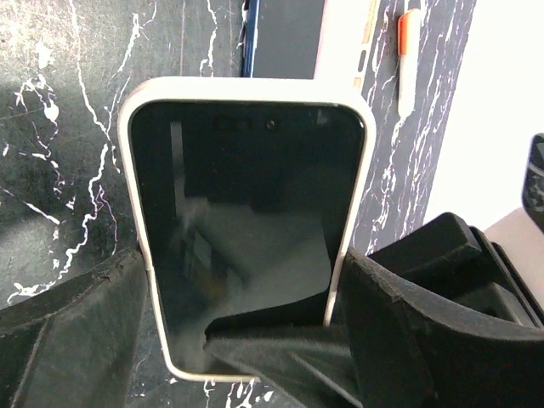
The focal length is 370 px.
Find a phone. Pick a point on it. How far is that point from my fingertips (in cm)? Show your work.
Where the fingertips would meet: at (243, 251), depth ~ 14.9 cm
Phone: at (246, 150), depth ~ 10.8 cm
Ahead = object depth - fingertip depth = 10.8 - 14.9 = -4.1 cm
Right of the fingertips ~ 0.2 cm
Down from the fingertips ~ -3.4 cm
Total distance = sqrt(ahead**2 + right**2 + down**2) = sqrt((-4.1)**2 + 0.2**2 + (-3.4)**2) = 5.3 cm
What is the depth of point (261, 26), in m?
0.227
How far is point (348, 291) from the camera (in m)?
0.125
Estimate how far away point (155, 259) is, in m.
0.134
